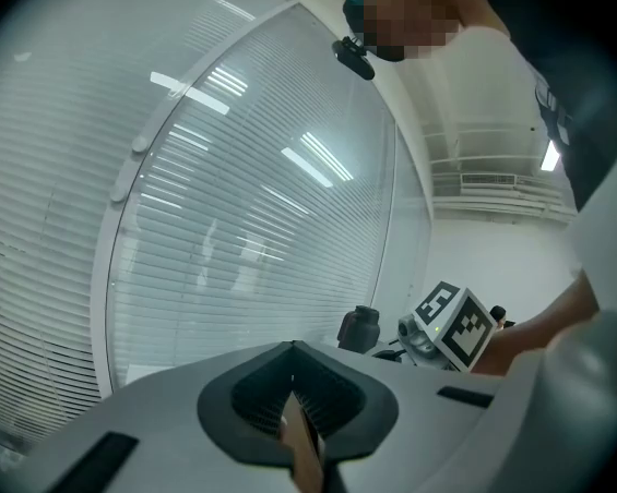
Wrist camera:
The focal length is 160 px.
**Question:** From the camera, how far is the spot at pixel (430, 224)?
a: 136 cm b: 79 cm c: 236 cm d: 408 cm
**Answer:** c: 236 cm

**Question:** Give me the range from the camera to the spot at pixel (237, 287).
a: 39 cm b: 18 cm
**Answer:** a: 39 cm

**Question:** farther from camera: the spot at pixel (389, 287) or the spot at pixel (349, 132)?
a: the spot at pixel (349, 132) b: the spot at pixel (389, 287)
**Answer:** b: the spot at pixel (389, 287)

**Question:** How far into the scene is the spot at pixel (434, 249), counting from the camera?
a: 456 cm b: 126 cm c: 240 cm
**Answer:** c: 240 cm

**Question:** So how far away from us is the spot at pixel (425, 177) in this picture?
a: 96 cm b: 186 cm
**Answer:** b: 186 cm

